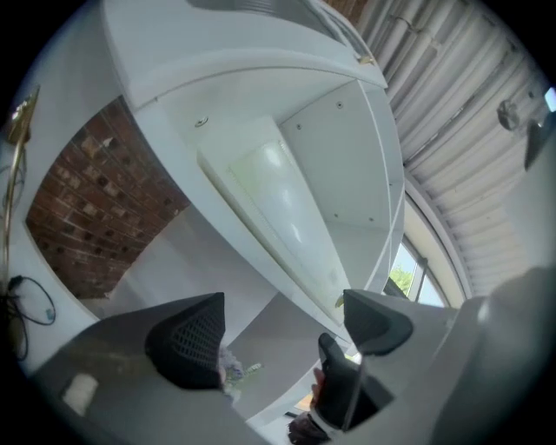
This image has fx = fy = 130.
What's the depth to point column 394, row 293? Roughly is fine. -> 872 millimetres
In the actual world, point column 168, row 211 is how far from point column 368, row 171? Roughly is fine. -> 836 millimetres
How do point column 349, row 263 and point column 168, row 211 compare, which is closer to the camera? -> point column 349, row 263
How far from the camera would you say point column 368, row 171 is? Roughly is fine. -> 256 millimetres
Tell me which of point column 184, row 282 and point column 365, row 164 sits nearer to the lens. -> point column 365, row 164
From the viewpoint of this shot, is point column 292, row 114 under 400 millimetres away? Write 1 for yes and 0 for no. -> 1
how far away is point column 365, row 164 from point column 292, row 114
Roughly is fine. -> 204 millimetres
